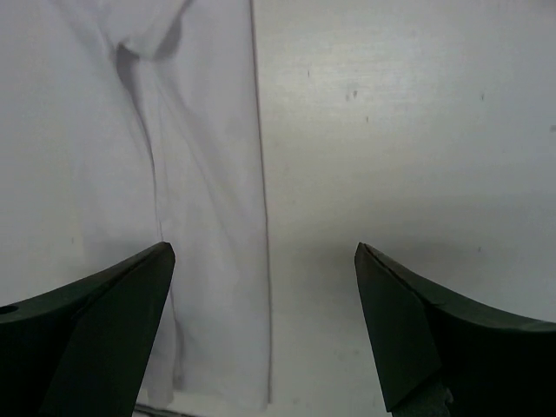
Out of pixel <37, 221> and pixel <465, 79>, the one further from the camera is pixel <37, 221>.
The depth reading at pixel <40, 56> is 0.348 m.
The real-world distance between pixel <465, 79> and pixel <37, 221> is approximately 0.457 m.
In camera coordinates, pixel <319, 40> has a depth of 0.268 m.
